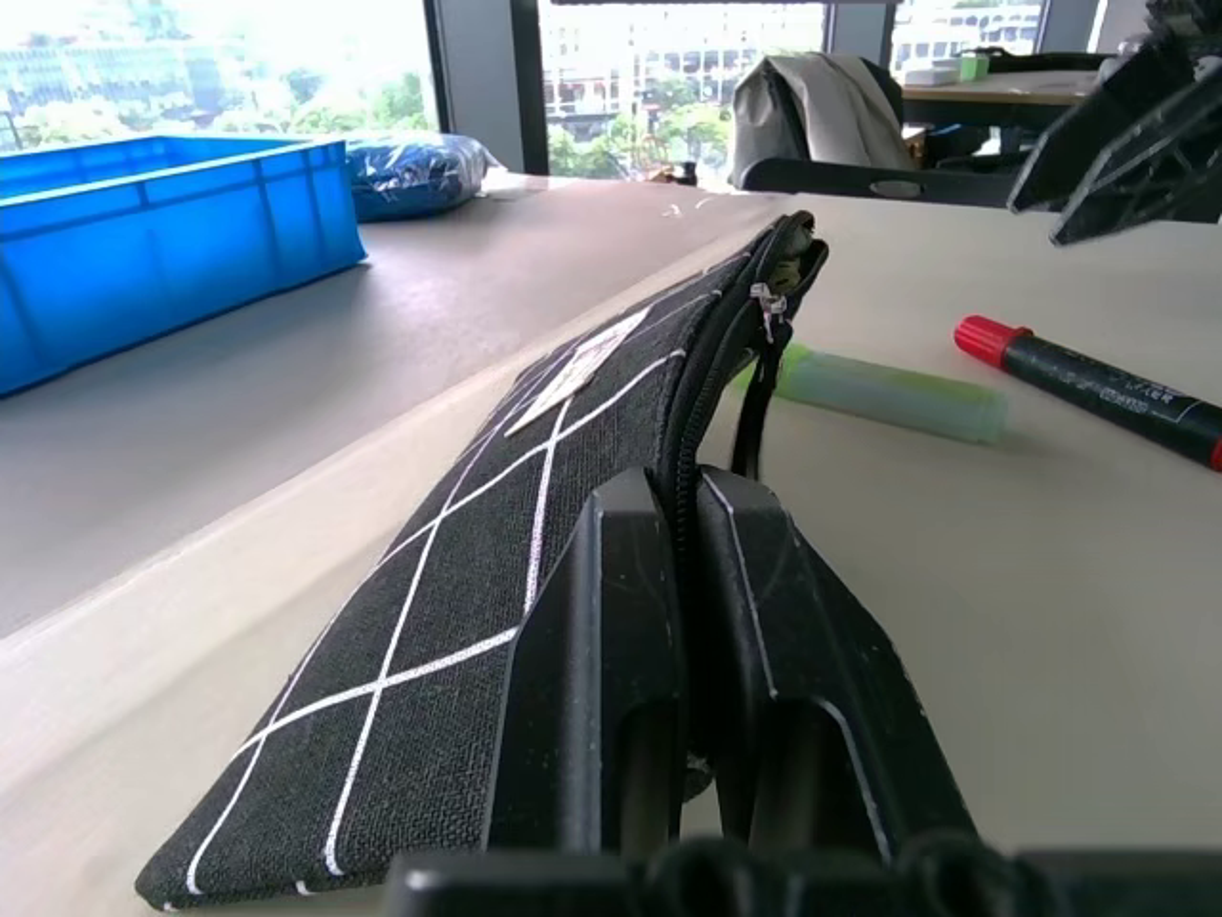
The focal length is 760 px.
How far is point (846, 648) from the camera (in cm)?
6.4
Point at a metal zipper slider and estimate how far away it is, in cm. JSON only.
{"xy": [774, 304], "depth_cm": 13.8}
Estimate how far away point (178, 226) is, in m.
0.420
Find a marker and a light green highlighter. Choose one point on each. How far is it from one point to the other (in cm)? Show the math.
Marker: pixel (1165, 415), depth ≈ 25.9 cm
Light green highlighter: pixel (923, 402), depth ≈ 27.5 cm
Offset across the image ≈ 7.9 cm
Depth offset = 27.5 - 25.9 = 1.6 cm
Distance = sqrt(offset across the image^2 + depth offset^2) = sqrt(7.9^2 + 1.6^2) = 8.1 cm
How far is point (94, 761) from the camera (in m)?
0.158
